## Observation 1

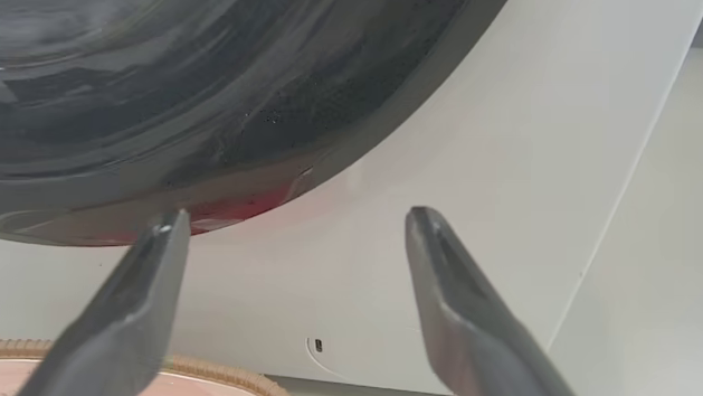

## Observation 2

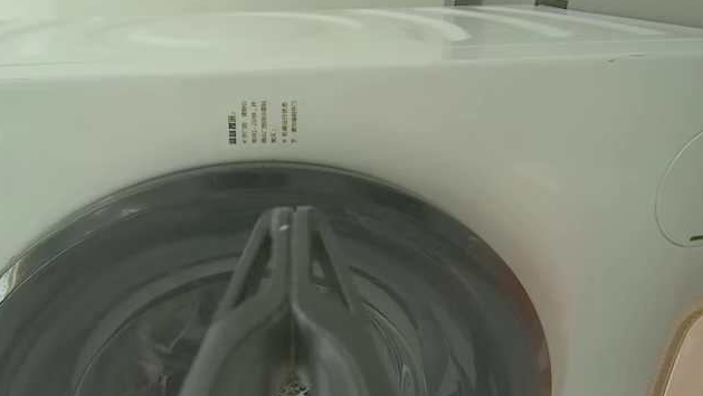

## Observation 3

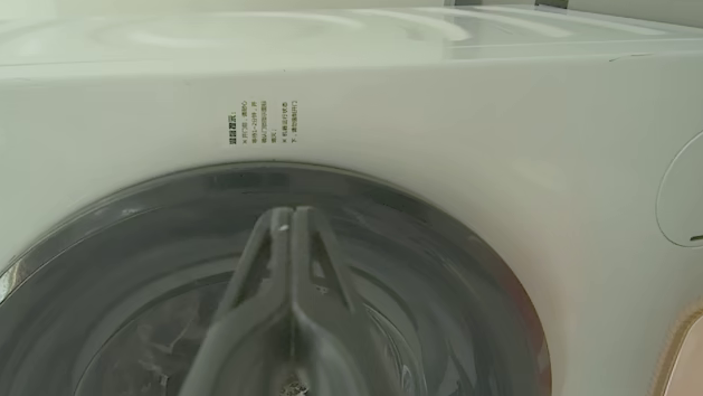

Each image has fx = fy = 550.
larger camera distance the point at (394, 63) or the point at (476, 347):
point at (476, 347)
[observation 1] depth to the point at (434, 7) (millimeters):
205
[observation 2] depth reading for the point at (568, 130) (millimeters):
411
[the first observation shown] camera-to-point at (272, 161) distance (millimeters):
254
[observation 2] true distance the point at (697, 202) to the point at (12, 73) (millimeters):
512
